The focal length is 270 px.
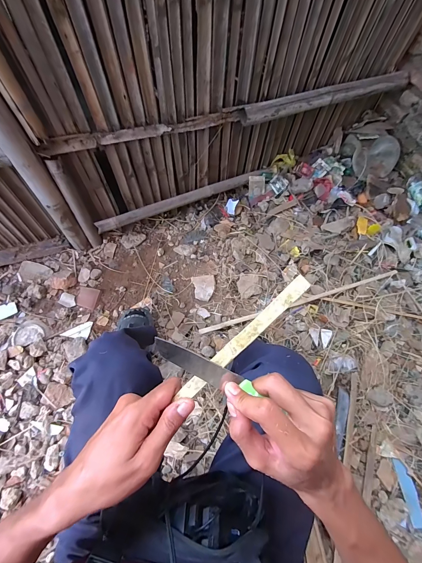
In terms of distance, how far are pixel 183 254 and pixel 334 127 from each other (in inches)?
38.31

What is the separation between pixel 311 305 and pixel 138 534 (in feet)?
3.069

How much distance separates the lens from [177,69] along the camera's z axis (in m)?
0.828

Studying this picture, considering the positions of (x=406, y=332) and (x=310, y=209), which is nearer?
(x=406, y=332)

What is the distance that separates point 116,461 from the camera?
0.222 m

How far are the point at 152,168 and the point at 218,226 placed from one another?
37.8 centimetres

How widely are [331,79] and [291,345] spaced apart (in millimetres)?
1060

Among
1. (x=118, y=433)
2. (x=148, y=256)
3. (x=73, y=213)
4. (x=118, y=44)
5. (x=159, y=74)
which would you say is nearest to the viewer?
(x=118, y=433)

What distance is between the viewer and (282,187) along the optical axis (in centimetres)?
130.6

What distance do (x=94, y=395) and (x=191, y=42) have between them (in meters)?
0.947

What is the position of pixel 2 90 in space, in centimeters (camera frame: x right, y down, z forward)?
(-50.4, -45.8, 66.3)

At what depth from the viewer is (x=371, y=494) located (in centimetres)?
79.7

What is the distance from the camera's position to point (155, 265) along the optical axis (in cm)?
116.1

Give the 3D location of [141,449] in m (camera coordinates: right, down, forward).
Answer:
(-0.064, 0.154, 0.232)

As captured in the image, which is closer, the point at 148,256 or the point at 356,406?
the point at 356,406

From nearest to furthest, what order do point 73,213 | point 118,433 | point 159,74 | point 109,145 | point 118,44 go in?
1. point 118,433
2. point 118,44
3. point 159,74
4. point 109,145
5. point 73,213

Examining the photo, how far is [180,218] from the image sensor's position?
127.5 cm

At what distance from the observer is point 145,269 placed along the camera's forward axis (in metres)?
1.151

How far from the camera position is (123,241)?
120.3cm

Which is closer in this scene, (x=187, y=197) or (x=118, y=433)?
(x=118, y=433)

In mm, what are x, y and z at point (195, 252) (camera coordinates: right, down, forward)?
(-69, -125, 1180)

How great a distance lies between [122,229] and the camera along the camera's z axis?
1214 millimetres

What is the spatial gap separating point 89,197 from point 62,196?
103 mm
